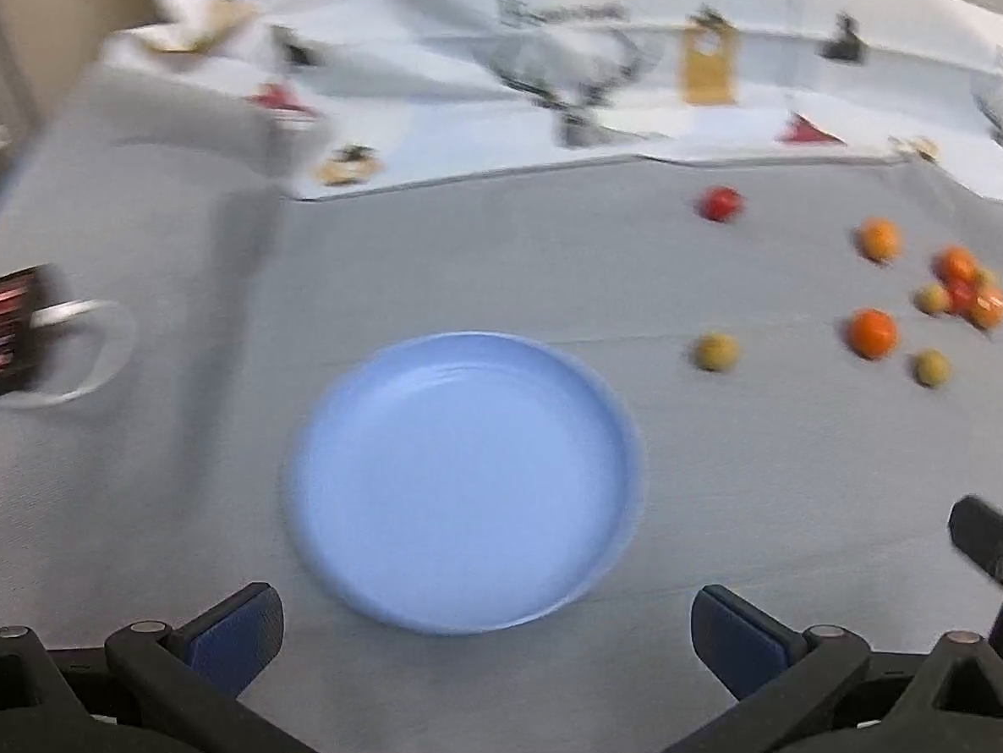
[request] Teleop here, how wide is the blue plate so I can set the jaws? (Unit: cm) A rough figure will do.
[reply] 20cm
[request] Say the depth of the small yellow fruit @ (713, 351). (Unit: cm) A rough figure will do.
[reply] 41cm
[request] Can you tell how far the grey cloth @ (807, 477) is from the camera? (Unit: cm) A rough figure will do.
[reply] 37cm
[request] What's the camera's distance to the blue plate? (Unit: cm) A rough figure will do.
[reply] 37cm
